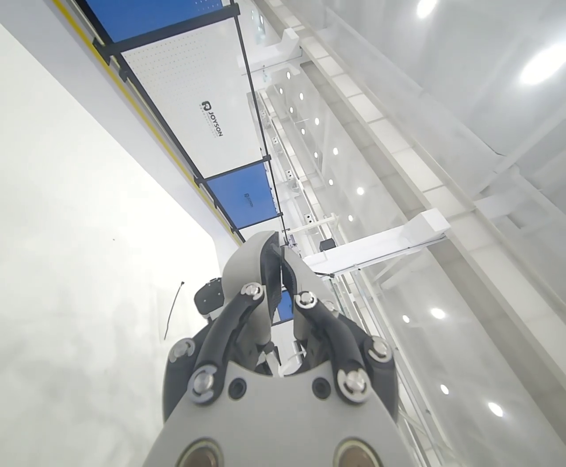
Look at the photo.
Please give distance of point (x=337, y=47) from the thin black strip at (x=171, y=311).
610.6cm

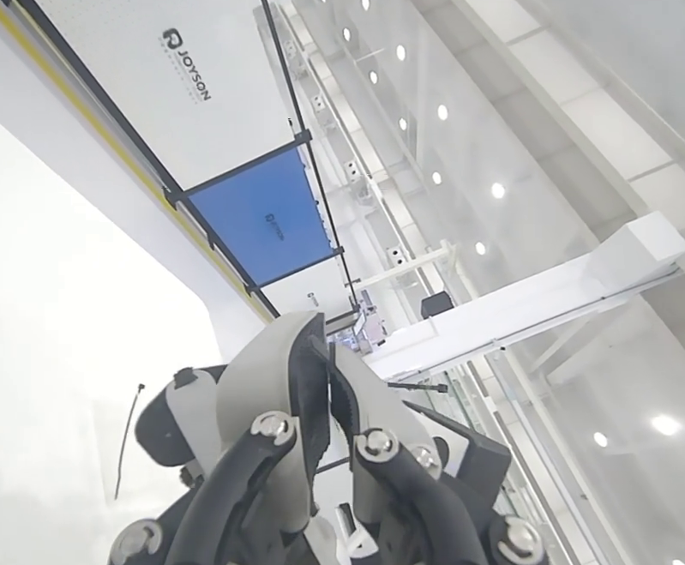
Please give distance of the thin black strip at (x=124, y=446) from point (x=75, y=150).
181.5cm

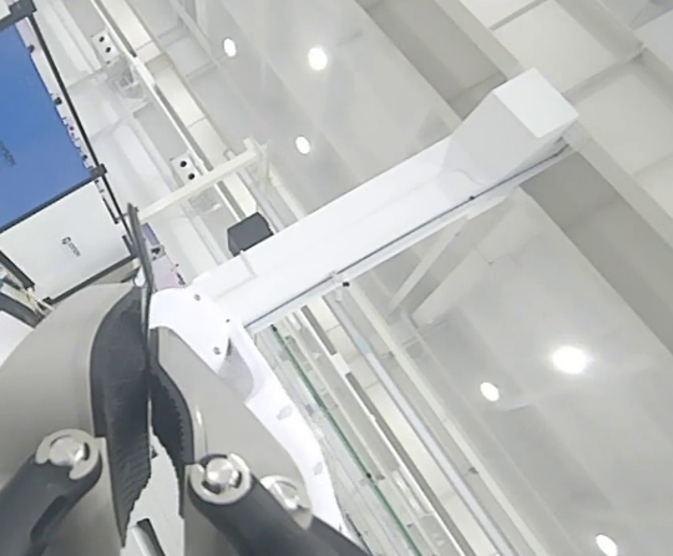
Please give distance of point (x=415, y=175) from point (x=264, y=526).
342.8cm

